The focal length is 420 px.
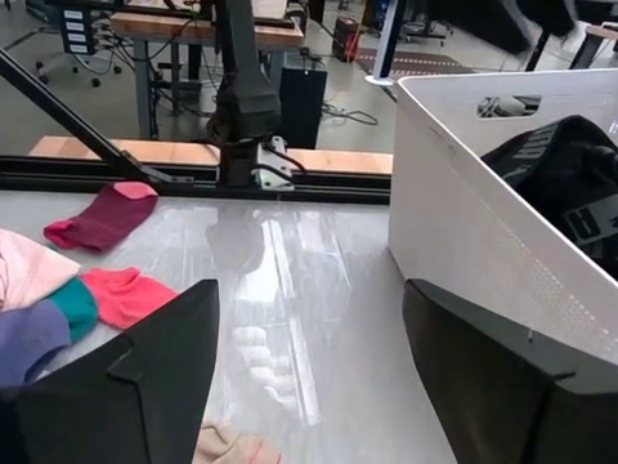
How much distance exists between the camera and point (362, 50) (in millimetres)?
4724

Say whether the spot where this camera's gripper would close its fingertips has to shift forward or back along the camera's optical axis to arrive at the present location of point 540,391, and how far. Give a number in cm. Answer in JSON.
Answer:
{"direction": "back", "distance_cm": 4.7}

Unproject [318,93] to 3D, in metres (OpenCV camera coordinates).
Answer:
(0.048, -0.760, 2.298)

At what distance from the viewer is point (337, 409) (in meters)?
0.376

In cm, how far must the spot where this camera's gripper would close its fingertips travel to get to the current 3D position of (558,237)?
18.9

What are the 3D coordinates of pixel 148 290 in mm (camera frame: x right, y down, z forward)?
(-172, 63, 432)

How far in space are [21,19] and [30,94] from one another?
170.59 inches

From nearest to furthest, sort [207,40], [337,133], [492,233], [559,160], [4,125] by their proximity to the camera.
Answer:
[492,233]
[559,160]
[207,40]
[4,125]
[337,133]

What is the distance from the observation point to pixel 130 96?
2828 mm

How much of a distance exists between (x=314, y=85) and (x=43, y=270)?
2.062 meters

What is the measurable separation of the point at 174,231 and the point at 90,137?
0.562ft

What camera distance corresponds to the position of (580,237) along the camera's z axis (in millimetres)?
359

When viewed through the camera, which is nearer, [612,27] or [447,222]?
[447,222]

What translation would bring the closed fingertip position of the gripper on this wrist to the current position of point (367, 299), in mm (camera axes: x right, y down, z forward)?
(66, 61, 384)

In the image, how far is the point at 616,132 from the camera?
1.754 ft

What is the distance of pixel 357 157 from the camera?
2.570 feet

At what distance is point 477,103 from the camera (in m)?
0.502

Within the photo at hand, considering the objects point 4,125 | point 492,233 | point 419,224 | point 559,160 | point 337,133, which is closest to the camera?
point 492,233

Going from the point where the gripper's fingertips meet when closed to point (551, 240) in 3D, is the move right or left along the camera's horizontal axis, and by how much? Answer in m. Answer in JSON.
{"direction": "right", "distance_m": 0.135}

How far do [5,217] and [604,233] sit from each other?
646 millimetres

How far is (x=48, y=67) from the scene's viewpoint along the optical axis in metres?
3.098

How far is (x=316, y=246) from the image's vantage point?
55.7 centimetres

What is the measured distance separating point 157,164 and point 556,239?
553 millimetres

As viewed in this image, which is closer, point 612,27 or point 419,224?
point 419,224

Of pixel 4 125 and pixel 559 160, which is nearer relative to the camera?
pixel 559 160

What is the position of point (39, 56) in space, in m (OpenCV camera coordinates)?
(-2.242, -1.463, 3.252)

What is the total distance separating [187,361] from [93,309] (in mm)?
376
